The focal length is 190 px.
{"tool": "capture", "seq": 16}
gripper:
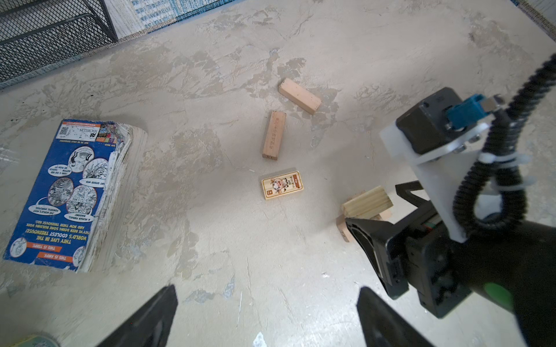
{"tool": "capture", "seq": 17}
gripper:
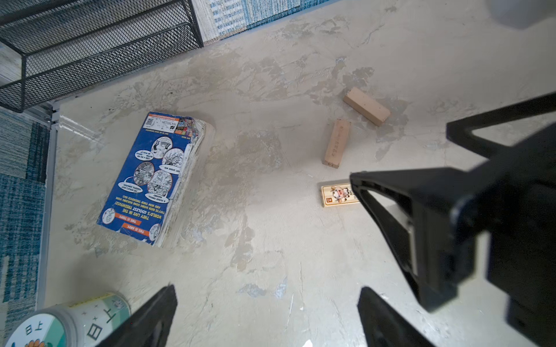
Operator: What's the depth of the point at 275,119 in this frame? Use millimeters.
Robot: Roughly 354 mm from the viewpoint.
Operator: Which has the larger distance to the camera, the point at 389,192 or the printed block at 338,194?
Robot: the printed block at 338,194
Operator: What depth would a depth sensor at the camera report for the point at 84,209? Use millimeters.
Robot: The depth is 345 mm.
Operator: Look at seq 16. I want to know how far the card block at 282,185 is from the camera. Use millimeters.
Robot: It's about 292 mm away.
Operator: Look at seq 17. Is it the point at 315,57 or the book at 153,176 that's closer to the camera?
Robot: The book at 153,176 is closer to the camera.
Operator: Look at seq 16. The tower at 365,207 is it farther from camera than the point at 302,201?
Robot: No
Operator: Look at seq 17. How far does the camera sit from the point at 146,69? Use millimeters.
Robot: About 434 mm from the camera.
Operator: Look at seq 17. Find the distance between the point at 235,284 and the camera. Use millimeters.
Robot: 280 mm or so.
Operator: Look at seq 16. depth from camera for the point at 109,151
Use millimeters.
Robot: 291 mm, roughly.
